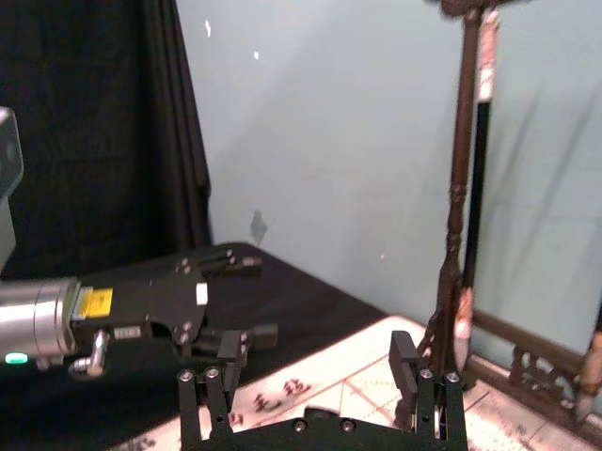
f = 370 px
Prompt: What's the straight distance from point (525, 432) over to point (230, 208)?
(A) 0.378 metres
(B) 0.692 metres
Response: B

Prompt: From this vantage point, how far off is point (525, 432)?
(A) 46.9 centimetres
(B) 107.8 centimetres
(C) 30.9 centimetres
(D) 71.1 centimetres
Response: C

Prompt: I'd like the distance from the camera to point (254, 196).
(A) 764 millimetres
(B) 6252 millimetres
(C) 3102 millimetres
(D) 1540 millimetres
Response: A

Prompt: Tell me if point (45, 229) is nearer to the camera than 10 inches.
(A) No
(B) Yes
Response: A

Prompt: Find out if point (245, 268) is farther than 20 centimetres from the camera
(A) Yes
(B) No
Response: A

